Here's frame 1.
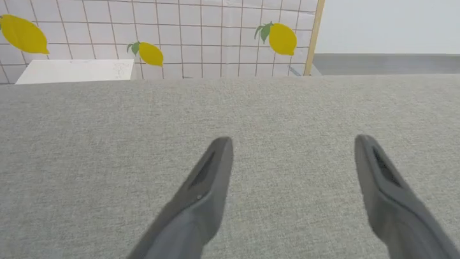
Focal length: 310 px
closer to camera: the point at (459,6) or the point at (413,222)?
point at (413,222)

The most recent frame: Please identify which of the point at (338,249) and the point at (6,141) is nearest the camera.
point at (338,249)

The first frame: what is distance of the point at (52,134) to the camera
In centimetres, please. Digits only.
23.3

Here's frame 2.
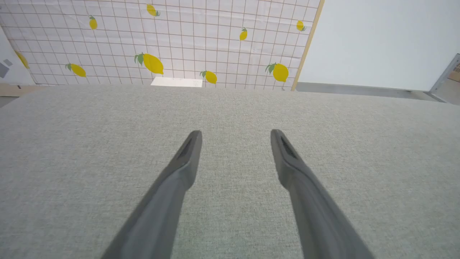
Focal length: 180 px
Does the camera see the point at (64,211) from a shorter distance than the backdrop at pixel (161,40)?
yes

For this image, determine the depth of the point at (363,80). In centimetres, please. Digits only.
108.9

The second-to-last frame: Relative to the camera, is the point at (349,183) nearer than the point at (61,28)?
yes

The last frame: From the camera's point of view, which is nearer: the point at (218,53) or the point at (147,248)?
point at (147,248)

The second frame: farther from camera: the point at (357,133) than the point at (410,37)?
no

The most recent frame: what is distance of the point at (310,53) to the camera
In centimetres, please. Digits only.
95.4

